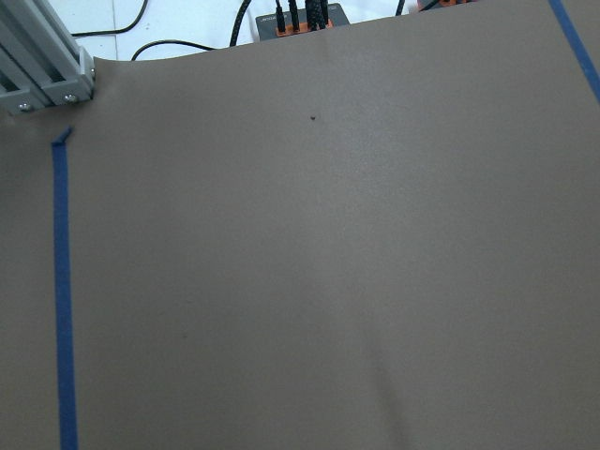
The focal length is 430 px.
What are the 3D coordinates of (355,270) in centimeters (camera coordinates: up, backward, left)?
(-3.1, -28.2, -3.6)

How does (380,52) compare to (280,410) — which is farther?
(380,52)

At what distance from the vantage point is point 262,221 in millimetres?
295

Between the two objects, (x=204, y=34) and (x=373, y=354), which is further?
(x=204, y=34)

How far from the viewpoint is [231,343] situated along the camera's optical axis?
0.27 meters

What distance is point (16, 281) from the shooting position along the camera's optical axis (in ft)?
0.93

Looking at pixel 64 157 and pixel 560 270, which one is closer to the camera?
pixel 560 270

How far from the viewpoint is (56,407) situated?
0.26 m

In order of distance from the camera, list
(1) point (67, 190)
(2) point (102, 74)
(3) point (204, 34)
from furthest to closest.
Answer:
(3) point (204, 34)
(2) point (102, 74)
(1) point (67, 190)

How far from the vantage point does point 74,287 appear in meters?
0.28

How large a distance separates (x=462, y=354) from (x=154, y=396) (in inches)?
7.37

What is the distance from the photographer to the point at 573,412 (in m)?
0.25

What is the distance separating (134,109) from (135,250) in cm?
11.2

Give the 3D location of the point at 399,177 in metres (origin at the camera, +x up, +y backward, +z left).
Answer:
(0.032, -0.304, -0.069)

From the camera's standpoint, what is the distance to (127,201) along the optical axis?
30.2cm

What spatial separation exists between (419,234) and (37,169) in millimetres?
273

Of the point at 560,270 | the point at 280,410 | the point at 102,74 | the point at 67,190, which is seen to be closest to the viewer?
the point at 280,410

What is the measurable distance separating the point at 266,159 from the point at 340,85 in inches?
3.27

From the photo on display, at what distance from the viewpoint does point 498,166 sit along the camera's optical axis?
1.001 feet

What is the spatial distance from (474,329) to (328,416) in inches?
4.09

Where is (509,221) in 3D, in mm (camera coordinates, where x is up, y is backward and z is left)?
(1, -291, -140)

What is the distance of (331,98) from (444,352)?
19.4 cm

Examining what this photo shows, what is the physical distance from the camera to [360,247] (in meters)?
0.29
